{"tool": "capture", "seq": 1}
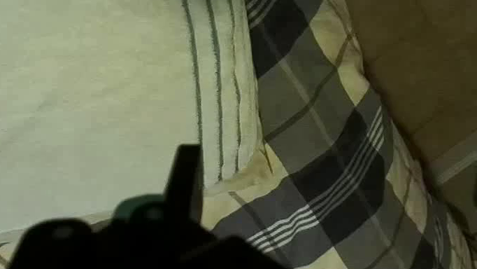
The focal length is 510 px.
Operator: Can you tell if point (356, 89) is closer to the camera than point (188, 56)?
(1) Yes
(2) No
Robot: (2) No
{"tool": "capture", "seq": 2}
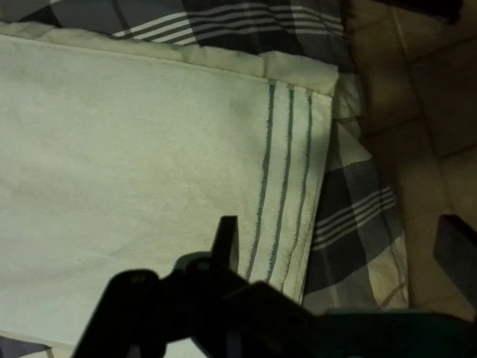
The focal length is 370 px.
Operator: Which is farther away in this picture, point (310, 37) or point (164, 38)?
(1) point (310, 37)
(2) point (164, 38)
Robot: (1) point (310, 37)
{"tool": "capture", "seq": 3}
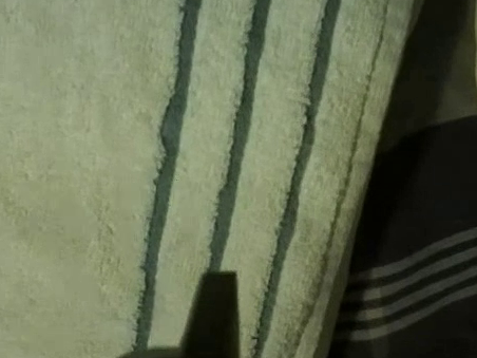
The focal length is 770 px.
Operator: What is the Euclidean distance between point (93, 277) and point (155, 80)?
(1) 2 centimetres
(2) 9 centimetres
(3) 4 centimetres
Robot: (2) 9 centimetres
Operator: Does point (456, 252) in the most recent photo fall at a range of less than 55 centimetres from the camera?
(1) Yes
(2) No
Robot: (1) Yes
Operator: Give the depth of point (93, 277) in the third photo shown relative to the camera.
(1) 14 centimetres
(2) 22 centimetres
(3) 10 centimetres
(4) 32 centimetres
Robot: (4) 32 centimetres
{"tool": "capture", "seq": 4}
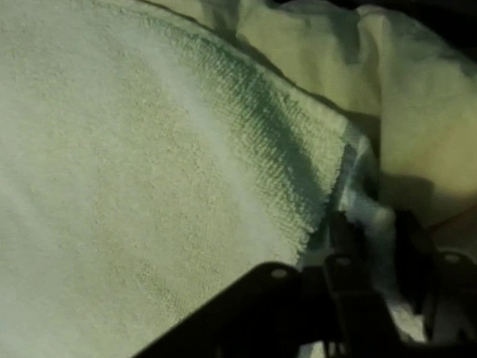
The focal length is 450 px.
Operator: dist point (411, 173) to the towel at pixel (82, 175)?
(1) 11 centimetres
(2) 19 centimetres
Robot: (2) 19 centimetres
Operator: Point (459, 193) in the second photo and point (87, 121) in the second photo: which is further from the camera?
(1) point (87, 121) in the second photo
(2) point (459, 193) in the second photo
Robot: (2) point (459, 193) in the second photo
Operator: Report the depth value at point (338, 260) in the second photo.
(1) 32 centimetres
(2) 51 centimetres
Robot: (2) 51 centimetres
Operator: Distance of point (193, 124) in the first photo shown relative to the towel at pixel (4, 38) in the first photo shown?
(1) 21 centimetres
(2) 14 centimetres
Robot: (1) 21 centimetres
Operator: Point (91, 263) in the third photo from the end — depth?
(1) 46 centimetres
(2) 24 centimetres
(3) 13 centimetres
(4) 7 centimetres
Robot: (1) 46 centimetres
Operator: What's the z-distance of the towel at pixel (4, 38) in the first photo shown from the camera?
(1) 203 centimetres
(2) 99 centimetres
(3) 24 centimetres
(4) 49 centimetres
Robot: (4) 49 centimetres
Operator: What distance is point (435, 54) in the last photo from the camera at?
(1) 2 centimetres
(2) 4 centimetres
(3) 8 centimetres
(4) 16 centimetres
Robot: (4) 16 centimetres
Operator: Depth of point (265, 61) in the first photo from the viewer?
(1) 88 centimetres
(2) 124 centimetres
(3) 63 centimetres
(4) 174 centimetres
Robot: (3) 63 centimetres
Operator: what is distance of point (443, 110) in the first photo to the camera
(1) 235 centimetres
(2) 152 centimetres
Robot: (2) 152 centimetres
